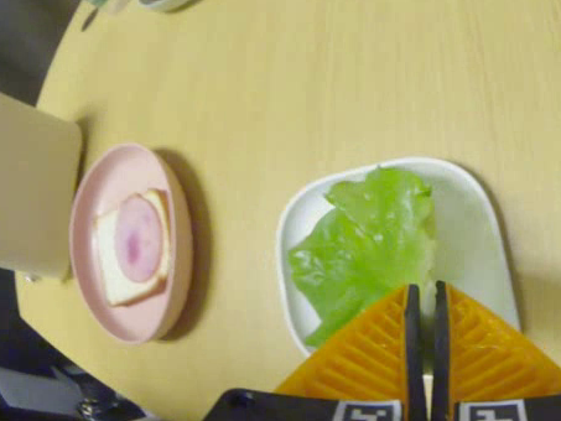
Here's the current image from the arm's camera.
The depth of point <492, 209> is 205 mm.
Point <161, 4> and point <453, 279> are 470 mm apart.
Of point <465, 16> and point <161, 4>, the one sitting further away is point <161, 4>.
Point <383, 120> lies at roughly 261 mm from the camera.
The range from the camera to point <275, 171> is 310 mm.
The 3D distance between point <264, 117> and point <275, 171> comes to 55 mm.
